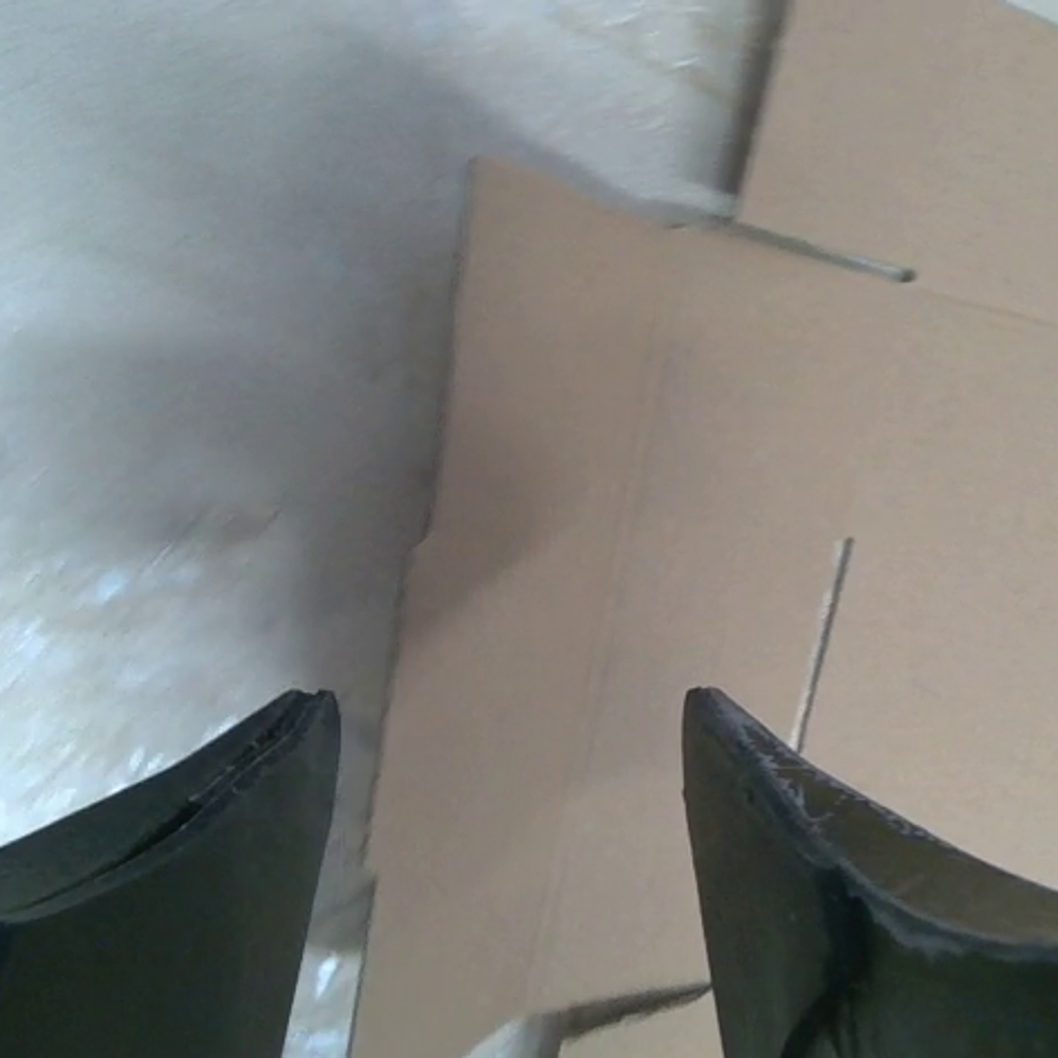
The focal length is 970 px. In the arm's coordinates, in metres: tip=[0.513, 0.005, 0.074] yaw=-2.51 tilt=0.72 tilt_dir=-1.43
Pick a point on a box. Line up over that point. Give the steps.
Box: pixel (980, 458)
Spot straight below the gripper: (417, 619)
Offset right in the image ~ 0.147 m
Offset up in the image ~ 0.027 m
Image right, in the arm's axes = (cos(yaw), sin(yaw)) = (cos(-2.51), sin(-2.51)) = (-0.807, -0.590)
Image up, in the arm's axes = (-sin(yaw), cos(yaw)) = (0.590, -0.807)
Move = offset right * image right + offset up * image up = 0.147 * (-0.807, -0.590) + 0.027 * (0.590, -0.807) = (-0.103, -0.109) m
Goal = tip + move = (0.513, 0.005) + (-0.103, -0.109) = (0.410, -0.104) m
Distance to move = sqrt((-0.103)**2 + (-0.109)**2) = 0.150 m
Lined up before the move (within 0.02 m)? 0.150 >= 0.02, so no
